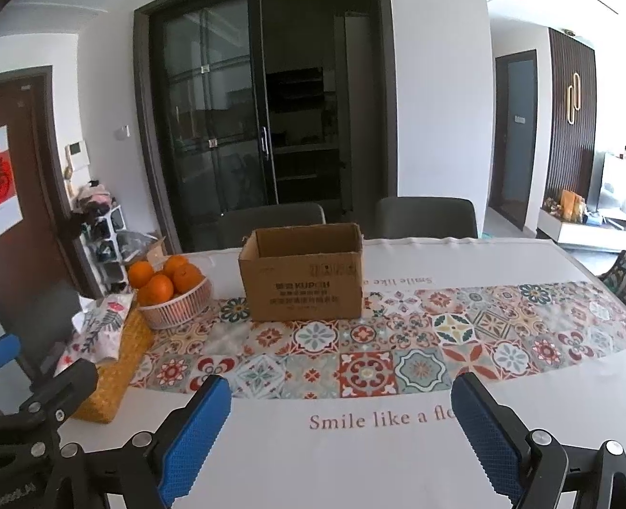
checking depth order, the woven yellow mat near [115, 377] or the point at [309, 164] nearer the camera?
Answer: The woven yellow mat near [115, 377]
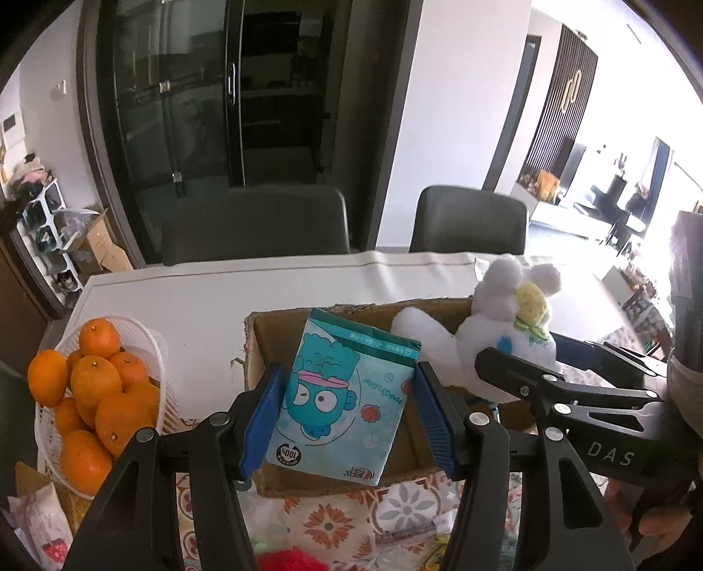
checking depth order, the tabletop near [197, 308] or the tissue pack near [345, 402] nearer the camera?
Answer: The tissue pack
